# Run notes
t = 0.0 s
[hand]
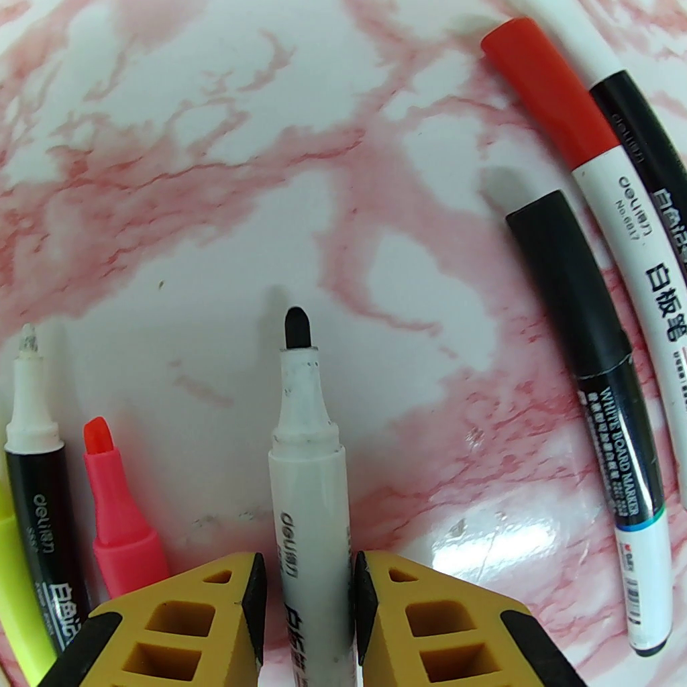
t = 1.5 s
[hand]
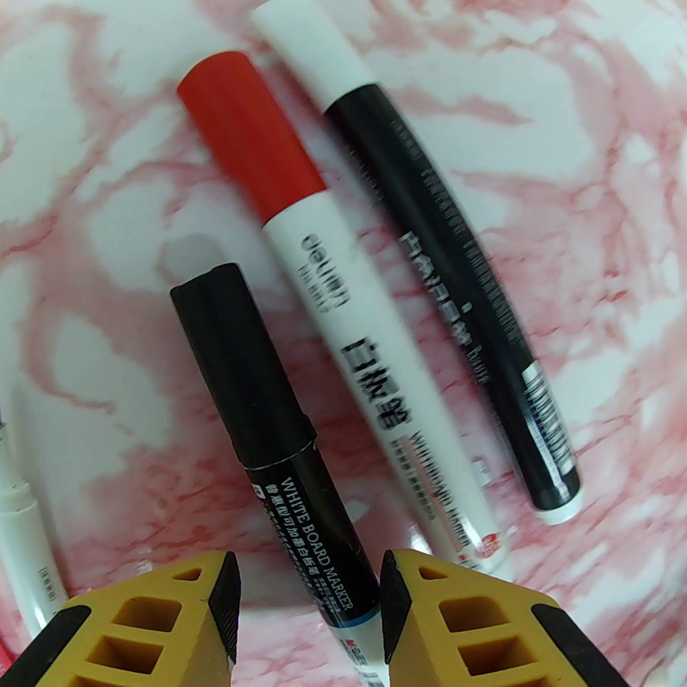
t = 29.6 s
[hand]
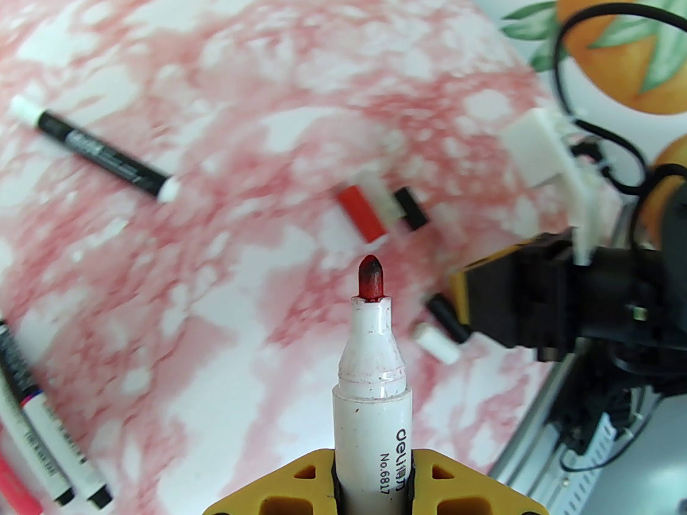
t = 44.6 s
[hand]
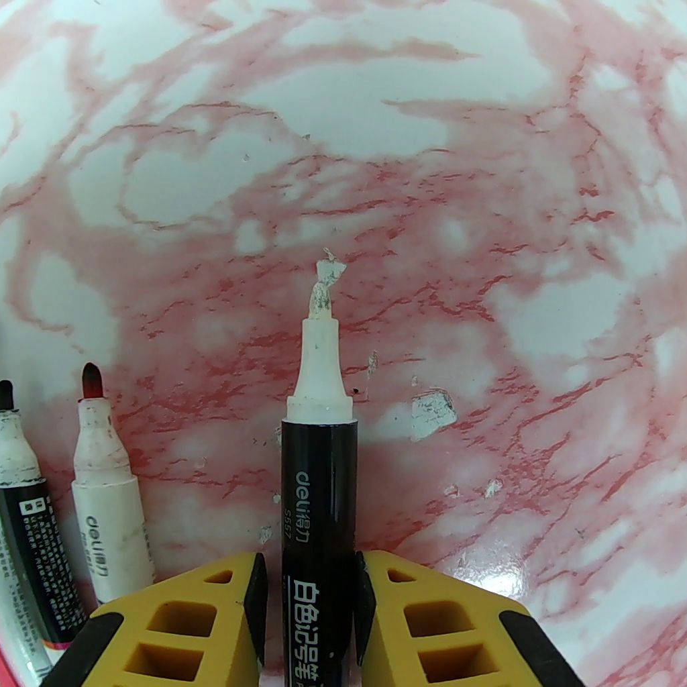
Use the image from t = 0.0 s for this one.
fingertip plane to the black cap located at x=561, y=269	14 mm.
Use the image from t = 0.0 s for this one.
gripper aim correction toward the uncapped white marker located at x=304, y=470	Right 5 mm, then up 28 mm.
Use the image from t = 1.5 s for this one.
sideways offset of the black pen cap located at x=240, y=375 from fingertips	Left 7 mm.
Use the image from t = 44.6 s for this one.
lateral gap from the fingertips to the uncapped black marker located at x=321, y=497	Right 7 mm.
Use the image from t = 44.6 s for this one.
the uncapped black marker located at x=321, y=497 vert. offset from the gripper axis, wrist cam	Up 21 mm.
